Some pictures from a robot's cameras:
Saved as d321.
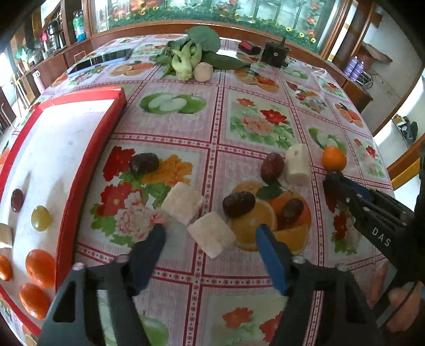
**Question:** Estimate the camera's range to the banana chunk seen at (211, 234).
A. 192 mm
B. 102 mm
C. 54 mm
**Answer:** B

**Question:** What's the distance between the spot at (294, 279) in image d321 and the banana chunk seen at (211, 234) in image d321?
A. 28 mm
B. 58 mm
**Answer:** B

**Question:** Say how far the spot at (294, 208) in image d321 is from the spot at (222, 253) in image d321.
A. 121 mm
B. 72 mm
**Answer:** B

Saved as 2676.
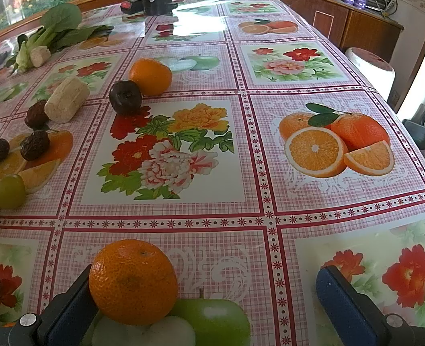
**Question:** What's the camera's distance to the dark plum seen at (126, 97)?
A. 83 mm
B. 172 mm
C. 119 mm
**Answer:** B

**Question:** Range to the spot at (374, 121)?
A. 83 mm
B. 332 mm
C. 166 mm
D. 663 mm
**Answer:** C

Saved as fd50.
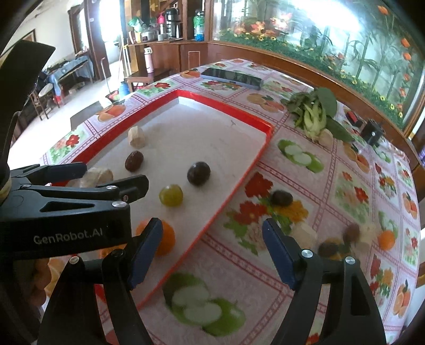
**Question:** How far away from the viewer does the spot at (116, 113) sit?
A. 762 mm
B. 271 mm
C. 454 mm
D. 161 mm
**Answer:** B

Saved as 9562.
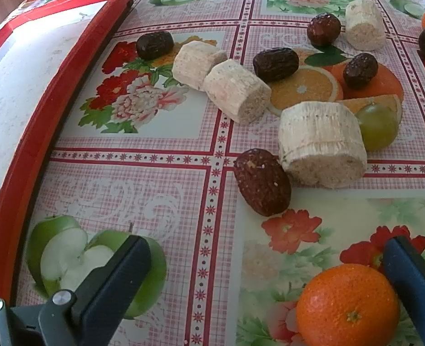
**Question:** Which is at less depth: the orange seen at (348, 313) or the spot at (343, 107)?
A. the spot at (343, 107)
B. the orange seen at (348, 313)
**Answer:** B

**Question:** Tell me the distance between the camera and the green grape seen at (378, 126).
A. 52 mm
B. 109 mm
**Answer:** B

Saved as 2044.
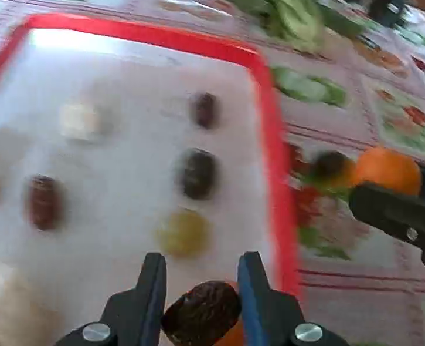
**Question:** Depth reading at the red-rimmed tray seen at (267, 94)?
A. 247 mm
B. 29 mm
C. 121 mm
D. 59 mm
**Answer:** A

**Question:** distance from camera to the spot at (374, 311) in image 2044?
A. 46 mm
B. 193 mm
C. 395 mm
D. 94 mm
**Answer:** B

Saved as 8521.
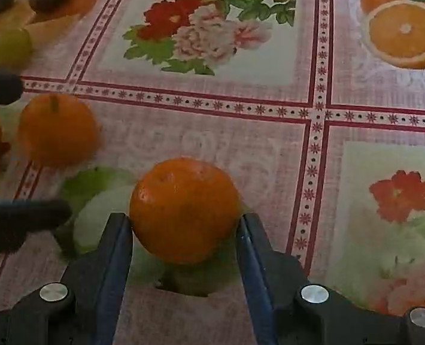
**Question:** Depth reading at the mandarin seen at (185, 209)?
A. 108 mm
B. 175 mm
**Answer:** A

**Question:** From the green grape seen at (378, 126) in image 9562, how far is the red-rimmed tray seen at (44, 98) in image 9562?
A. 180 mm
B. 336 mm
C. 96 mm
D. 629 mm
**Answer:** A

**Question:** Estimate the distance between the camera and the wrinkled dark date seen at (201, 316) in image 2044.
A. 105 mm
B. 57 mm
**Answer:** A

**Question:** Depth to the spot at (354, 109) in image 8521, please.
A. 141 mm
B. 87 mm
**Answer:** A

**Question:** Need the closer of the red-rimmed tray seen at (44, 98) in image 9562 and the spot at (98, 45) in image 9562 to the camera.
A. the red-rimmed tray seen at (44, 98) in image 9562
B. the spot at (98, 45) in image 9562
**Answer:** A

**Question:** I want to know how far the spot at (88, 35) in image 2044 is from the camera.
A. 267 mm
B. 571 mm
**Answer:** A

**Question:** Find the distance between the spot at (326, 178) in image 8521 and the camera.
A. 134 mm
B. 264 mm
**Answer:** A

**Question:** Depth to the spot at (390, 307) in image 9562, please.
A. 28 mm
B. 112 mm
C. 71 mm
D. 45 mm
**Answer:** C

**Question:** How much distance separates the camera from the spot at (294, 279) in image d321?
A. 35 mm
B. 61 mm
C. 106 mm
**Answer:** B

